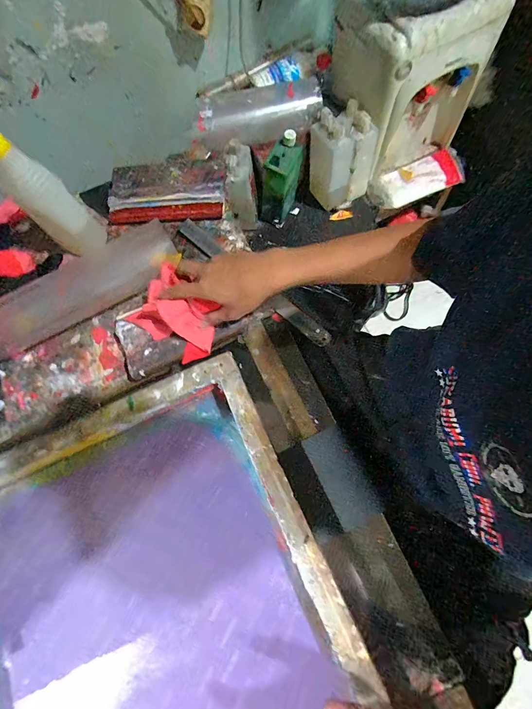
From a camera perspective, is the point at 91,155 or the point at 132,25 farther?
the point at 91,155

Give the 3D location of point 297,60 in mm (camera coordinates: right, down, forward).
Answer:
(70, -647, 722)

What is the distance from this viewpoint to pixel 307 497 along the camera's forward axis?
438 mm

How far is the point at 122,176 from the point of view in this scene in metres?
0.578

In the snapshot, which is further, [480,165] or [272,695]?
[480,165]

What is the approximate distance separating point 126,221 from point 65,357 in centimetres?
25.6

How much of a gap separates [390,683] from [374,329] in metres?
0.939

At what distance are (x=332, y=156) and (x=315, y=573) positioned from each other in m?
0.784

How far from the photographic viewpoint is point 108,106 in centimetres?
74.5

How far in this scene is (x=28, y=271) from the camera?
0.553 metres

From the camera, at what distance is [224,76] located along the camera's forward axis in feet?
2.451

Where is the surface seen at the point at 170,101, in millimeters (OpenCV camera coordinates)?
(-227, -604, 783)

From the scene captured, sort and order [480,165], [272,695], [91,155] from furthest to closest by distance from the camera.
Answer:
[480,165]
[91,155]
[272,695]

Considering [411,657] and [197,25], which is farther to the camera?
[197,25]

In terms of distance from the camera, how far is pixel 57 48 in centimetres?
63.0

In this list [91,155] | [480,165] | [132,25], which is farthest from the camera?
[480,165]

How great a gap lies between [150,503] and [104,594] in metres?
0.113

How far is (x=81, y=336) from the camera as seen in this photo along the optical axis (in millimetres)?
531

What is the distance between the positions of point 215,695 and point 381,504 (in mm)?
286

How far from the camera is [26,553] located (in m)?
0.433

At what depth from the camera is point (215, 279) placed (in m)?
0.414

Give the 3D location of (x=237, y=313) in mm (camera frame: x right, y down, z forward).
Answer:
(-38, -55, 437)

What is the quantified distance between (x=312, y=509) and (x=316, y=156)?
72.7cm
